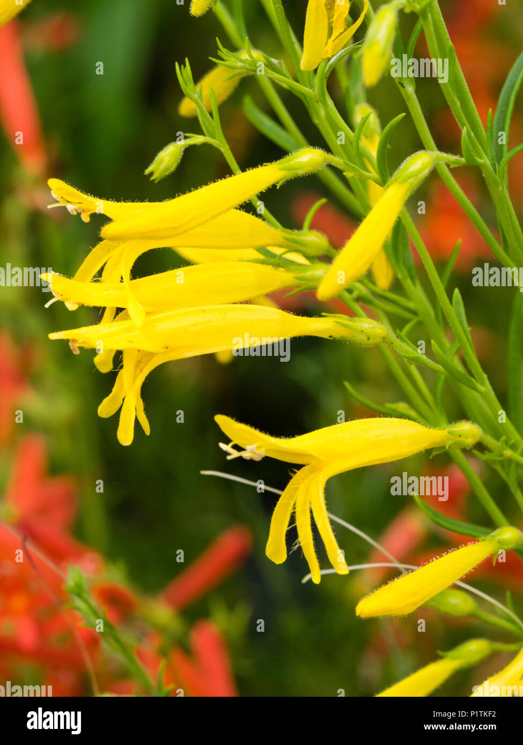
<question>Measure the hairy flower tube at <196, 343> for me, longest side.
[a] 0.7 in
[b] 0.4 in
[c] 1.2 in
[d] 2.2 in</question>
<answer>[c] 1.2 in</answer>
